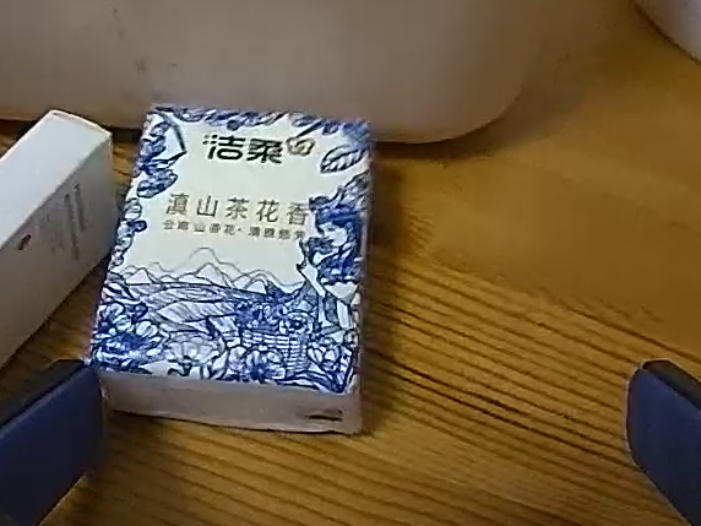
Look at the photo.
Measured across, the blue-and-white tissue pack comes to 1.9 in.
The blue-and-white tissue pack sits 6.4 in from the camera.
